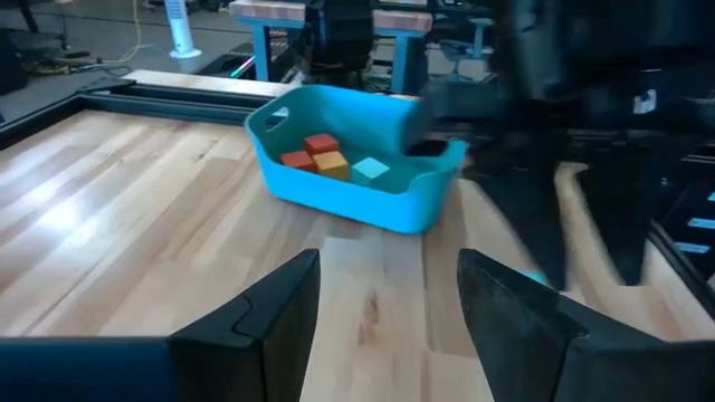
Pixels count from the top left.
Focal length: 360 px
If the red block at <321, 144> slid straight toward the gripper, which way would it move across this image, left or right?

right

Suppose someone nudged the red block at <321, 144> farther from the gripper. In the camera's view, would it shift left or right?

left

